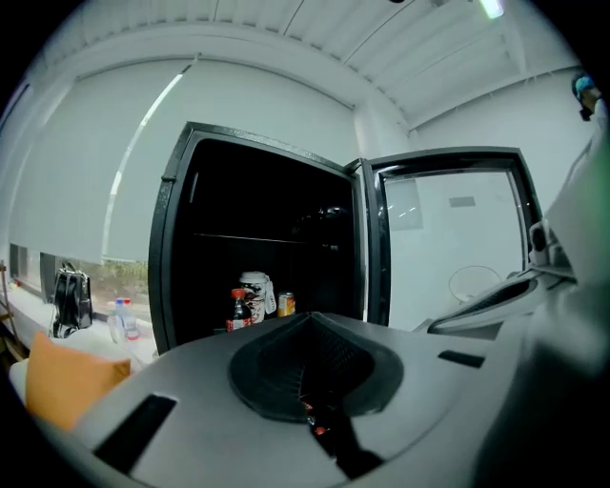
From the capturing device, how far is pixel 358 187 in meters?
0.32

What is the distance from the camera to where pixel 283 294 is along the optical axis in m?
0.47

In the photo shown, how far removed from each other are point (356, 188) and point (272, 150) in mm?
203

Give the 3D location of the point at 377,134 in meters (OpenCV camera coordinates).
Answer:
(0.688, -1.045, 1.109)

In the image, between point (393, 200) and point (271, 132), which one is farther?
point (271, 132)

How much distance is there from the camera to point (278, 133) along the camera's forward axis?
0.83 metres

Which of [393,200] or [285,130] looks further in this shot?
[285,130]

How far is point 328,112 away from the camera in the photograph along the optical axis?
1.11m

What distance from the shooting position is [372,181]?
10.51 inches

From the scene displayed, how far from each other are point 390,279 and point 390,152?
4.835ft

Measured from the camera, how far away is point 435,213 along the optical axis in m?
0.25

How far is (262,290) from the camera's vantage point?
41.7 centimetres

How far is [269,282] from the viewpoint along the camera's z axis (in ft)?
1.46

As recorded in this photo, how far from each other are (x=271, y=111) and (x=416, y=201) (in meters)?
1.15

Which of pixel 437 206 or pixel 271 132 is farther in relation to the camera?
pixel 271 132

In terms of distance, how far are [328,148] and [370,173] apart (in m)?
0.99

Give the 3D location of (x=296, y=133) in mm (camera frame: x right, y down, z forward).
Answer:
(-70, -796, 899)

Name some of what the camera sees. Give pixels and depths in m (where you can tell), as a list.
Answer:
- open fridge [170, 256]
- white container [254, 292]: 0.400 m
- orange can [285, 303]: 0.459 m
- cola bottle [238, 310]: 0.286 m
- glass door [448, 229]
